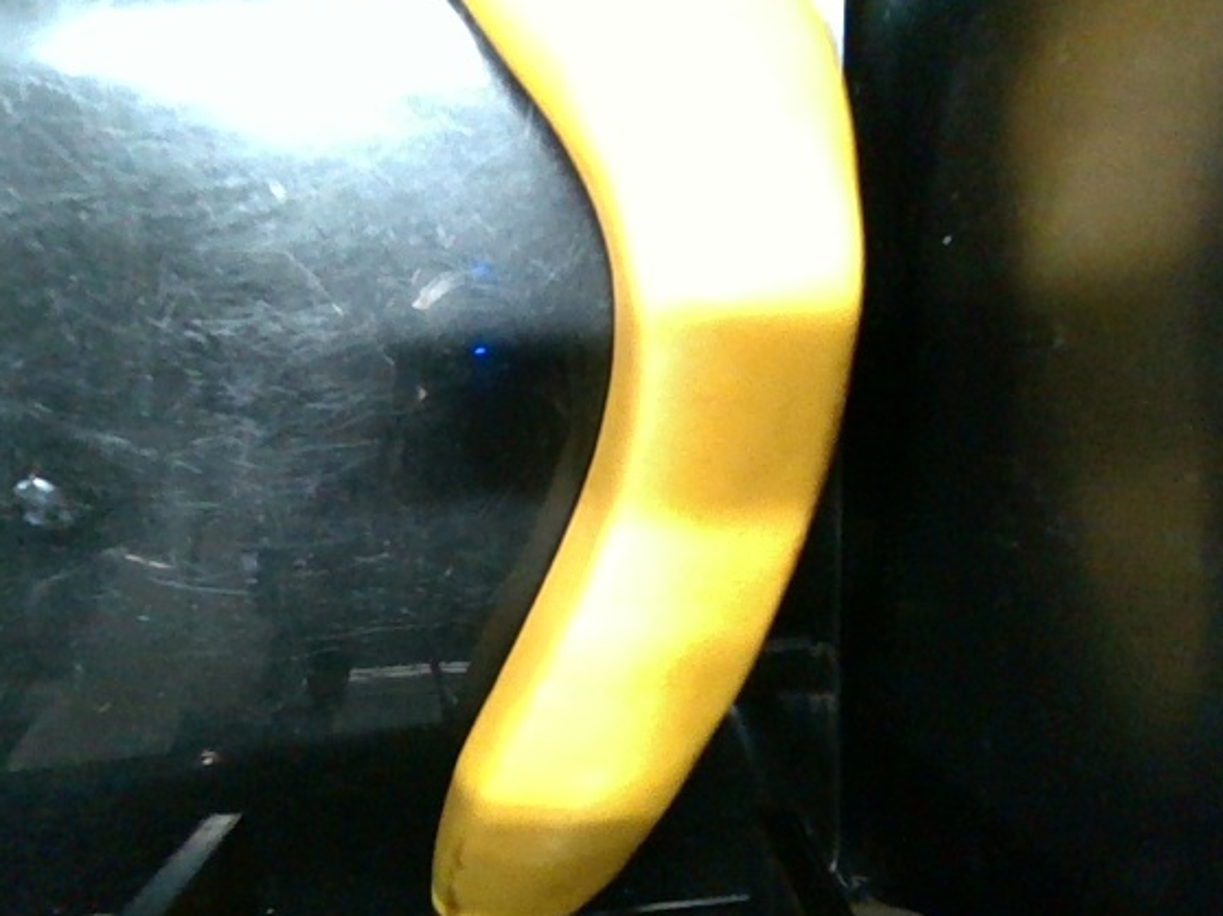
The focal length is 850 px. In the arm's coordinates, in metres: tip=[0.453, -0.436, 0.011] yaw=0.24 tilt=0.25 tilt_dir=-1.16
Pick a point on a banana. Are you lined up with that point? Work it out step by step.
Banana: at (691, 88)
Where the gripper would land: (505, 830)
Offset right in the image ≈ 0.030 m
Offset up in the image ≈ 0.128 m
Image right, in the arm's axes = (cos(yaw), sin(yaw)) = (cos(0.24), sin(0.24)) = (0.971, 0.238)
Image up, in the arm's axes = (-sin(yaw), cos(yaw)) = (-0.238, 0.971)
Move = offset right · image right + offset up · image up = 0.030 · (0.971, 0.238) + 0.128 · (-0.238, 0.971) = (-0.001, 0.131) m
Goal = tip + move = (0.453, -0.436) + (-0.001, 0.131) = (0.452, -0.305) m
Distance to move = √((-0.001)² + 0.131²) = 0.131 m
Lined up (within 0.02 m)? 0.131 ≥ 0.02, so no
